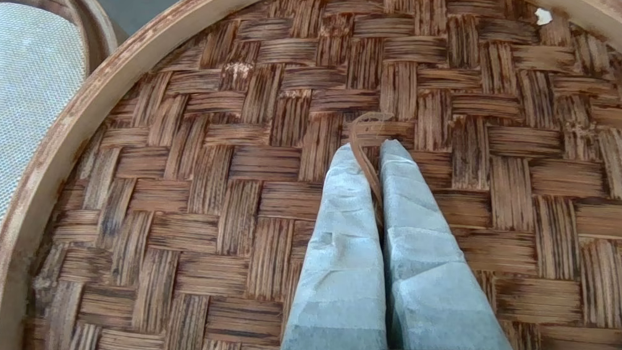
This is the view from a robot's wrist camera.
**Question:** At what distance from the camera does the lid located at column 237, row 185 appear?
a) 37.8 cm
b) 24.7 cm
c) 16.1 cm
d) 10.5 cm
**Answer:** c

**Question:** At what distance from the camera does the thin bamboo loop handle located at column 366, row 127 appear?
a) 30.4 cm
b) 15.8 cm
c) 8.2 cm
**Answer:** b

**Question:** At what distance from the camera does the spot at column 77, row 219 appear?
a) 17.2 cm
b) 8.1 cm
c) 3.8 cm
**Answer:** a

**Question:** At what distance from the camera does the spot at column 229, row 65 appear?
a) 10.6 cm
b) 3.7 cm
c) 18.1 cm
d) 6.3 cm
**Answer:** c

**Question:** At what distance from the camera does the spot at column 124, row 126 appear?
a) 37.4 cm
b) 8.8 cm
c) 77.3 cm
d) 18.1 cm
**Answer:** d

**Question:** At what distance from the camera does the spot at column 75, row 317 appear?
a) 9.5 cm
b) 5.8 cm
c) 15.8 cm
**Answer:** c

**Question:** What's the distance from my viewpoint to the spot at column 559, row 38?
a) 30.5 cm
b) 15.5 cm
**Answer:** b

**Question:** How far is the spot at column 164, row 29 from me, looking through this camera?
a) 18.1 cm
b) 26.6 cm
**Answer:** a

